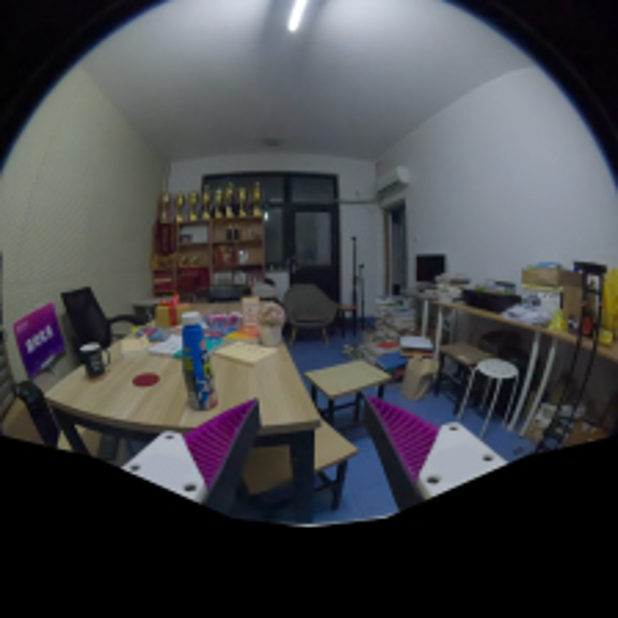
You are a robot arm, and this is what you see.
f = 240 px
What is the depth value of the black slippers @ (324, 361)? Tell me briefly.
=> I can't find the black slippers in this picture.
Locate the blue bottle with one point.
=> (197, 362)
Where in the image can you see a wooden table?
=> (153, 393)
